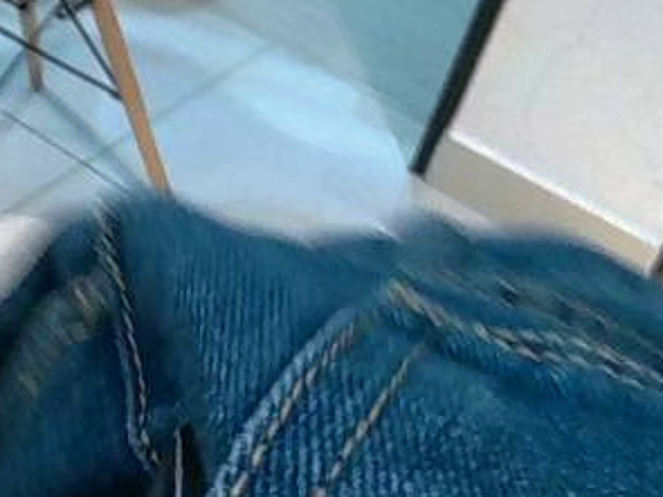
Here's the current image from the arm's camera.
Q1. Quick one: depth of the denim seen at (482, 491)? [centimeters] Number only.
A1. 9.4

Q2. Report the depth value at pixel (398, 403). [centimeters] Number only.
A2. 10.3

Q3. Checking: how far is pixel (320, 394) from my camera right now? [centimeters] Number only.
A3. 10.1

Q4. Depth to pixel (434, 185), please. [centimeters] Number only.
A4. 140.3

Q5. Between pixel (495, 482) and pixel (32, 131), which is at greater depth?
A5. pixel (32, 131)

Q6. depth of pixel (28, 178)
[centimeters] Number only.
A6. 122.9

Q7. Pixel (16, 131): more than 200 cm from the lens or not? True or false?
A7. false

